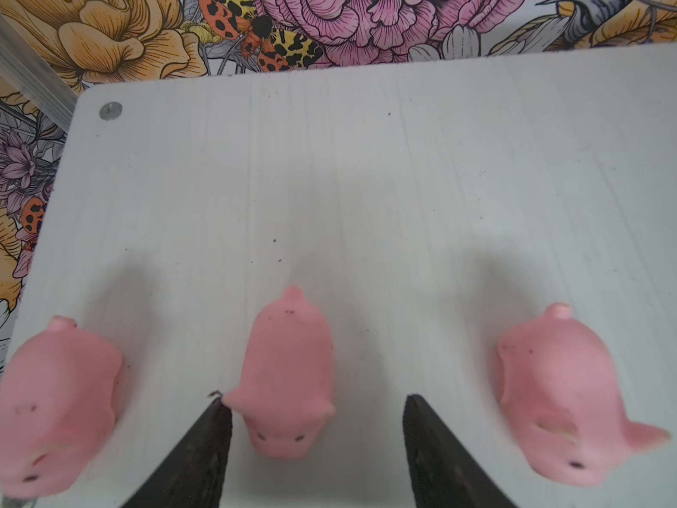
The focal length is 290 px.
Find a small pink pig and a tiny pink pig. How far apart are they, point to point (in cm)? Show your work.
Small pink pig: at (575, 434), depth: about 8.1 cm
Tiny pink pig: at (46, 426), depth: about 8.5 cm
Gap across the image: about 15.1 cm
Depth gap = 8.5 - 8.1 = 0.4 cm
Total distance = sqrt(gap across the image^2 + depth gap^2) = sqrt(15.1^2 + 0.4^2) = 15.1 cm
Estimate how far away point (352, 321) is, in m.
0.12
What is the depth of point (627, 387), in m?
0.11
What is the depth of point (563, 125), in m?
0.15
